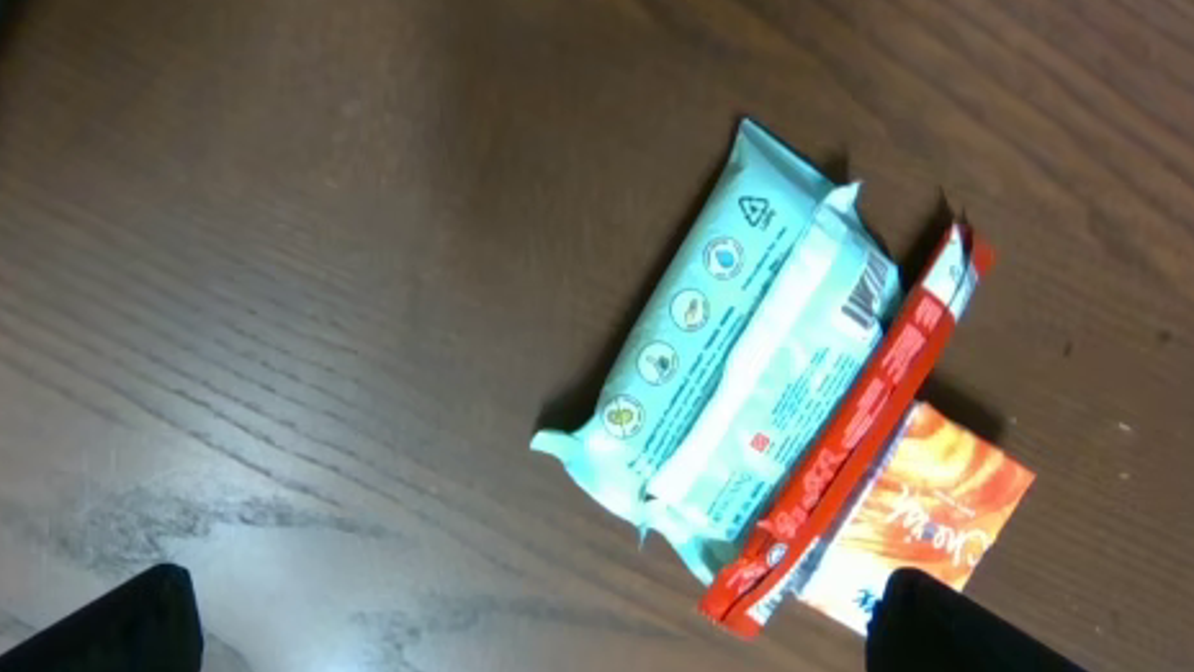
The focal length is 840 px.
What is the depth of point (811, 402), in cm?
25.7
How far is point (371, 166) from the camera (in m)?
0.258
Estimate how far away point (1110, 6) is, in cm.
28.2
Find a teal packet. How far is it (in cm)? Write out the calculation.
Position in the image: (755, 338)
Endpoints: (622, 516), (841, 185)
Apparent size = √((841 - 622)² + (516 - 185)²) = 397 px
Actual size ≈ 12.4 cm
Depth = focal length × actual size / apparent size = 840 × 12.4 / 397 = 26.2 cm
